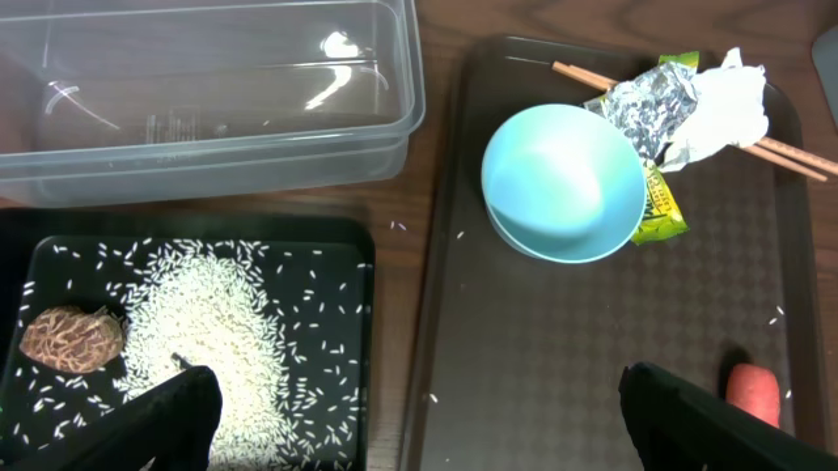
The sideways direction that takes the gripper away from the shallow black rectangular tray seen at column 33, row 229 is right.
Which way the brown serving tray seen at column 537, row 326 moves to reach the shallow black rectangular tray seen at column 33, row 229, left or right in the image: left.
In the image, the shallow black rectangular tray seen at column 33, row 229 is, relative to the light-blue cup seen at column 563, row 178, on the left.
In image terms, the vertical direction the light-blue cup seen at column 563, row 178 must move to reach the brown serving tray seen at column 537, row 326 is down.
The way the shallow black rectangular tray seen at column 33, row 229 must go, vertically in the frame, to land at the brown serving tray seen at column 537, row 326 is down.
